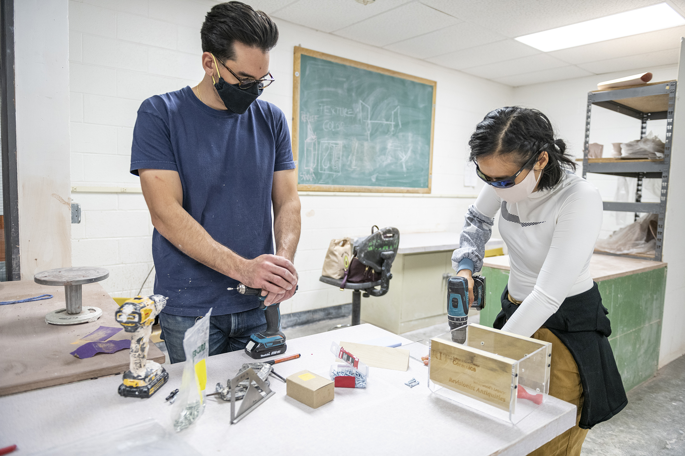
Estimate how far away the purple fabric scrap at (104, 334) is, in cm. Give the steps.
Edges: (80, 339), (122, 328)
Actual size ≈ 12.3 cm
Size in pixels = sqrt((122 - 80)^2 + (339 - 328)^2) = 43 px
Focal length ≈ 430 px
Distance from the camera = focal length * actual size / size in pixels = 430 * 12.3 / 43 = 123.0 cm
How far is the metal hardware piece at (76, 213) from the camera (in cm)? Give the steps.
Edges: (75, 203), (75, 223)
Actual size ≈ 12.3 cm
Size in pixels = 223 - 203 = 20 px
Distance from the camera = focal length * actual size / size in pixels = 430 * 12.3 / 20 = 264.4 cm
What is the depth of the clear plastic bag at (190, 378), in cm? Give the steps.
Edges: (203, 317), (185, 428)
Actual size ≈ 21.5 cm
Size in pixels = sqrt((203 - 185)^2 + (428 - 317)^2) = 112 px
Distance from the camera = focal length * actual size / size in pixels = 430 * 21.5 / 112 = 82.5 cm
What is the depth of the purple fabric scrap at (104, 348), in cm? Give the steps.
Edges: (70, 353), (130, 342)
Actual size ≈ 15.7 cm
Size in pixels = sqrt((130 - 70)^2 + (353 - 342)^2) = 61 px
Distance from the camera = focal length * actual size / size in pixels = 430 * 15.7 / 61 = 110.7 cm
